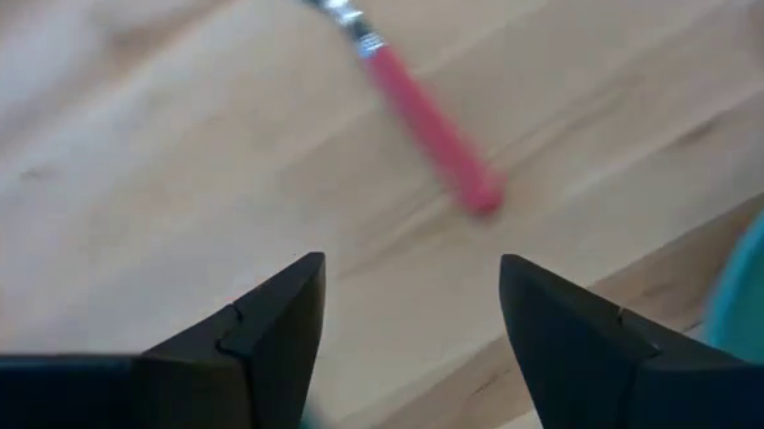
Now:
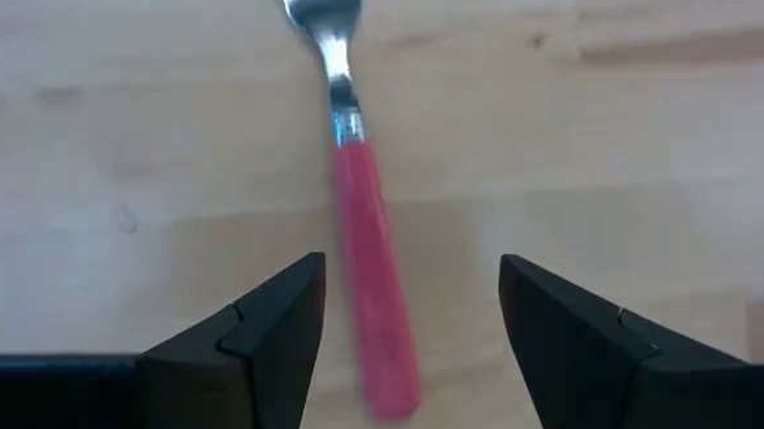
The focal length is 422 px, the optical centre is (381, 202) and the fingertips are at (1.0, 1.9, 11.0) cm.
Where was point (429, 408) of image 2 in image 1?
[516, 195]
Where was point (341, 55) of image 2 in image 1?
[346, 3]
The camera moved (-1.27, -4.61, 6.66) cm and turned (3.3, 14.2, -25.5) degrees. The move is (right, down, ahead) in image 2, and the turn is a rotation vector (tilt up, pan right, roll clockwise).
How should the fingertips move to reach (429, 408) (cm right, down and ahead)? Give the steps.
Same point in image 1: (516, 195)
Lens distortion: small
With the camera's turn undone = (516, 195) rotated by (-3.3, -14.2, 25.5) degrees = (396, 252)
Disparity in y = 252 − 408 = -156 px
Pixels from centre = 252 − 202 = 50 px
Depth = (focal length × move down − pixels from centre × move ahead) ÷ disparity = (422 × (-4.61) − 50 × 6.66) ÷ (-156) = (-1945.42 − 333) ÷ (-156) = -2278.42 ÷ (-156) = 14.6 cm
Right of the camera = (x − centre x) × depth ÷ focal length = (429 − 381) × 14.6 ÷ 422 = 1.7 cm
Down from the camera = (y − centre y) × depth ÷ focal length = (408 − 202) × 14.6 ÷ 422 = 7.1 cm
From the fingertips = (right, down, depth) − fingertips = (1.7, 7.1, 14.6) − (1.0, 1.9, 11.0) = (0.7, 5.2, 3.6) cm
Between the fingers? no
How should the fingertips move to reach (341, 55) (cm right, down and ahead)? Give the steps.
Same point in image 1: (346, 3)
Lens distortion: small
With the camera's turn undone = (346, 3) rotated by (-3.3, -14.2, 25.5) degrees = (328, 8)
Disparity in y = 8 − 55 = -47 px
Pixels from centre = 8 − 202 = -194 px
Depth = (focal length × move down − pixels from centre × move ahead) ÷ disparity = (422 × (-4.61) − (-194) × 6.66) ÷ (-47) = (-1945.42 − (-1292.04)) ÷ (-47) = -653.38 ÷ (-47) = 13.9 cm
Right of the camera = (x − centre x) × depth ÷ focal length = (341 − 381) × 13.9 ÷ 422 = -1.3 cm
Down from the camera = (y − centre y) × depth ÷ focal length = (55 − 202) × 13.9 ÷ 422 = -4.8 cm
From the fingertips = (right, down, depth) − fingertips = (-1.3, -4.8, 13.9) − (1.0, 1.9, 11.0) = (-2.3, -6.7, 2.9) cm
Between the fingers? no
